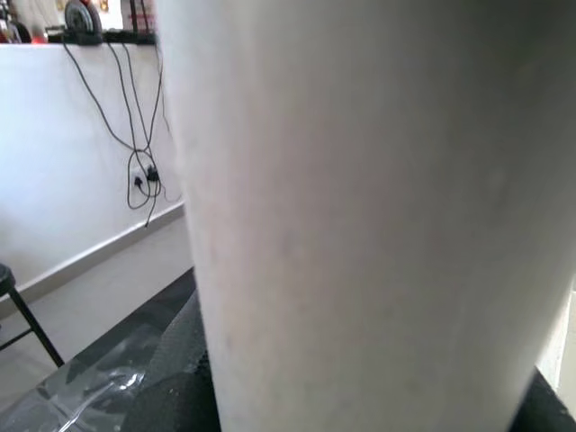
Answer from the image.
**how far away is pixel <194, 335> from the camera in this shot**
7.2 centimetres.

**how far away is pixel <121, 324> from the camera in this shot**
23.2 centimetres.

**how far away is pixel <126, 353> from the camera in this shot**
23.3 centimetres.

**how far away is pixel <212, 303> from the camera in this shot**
6.5 centimetres.

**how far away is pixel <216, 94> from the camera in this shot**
5.2 centimetres.

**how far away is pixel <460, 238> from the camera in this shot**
5.1 centimetres.

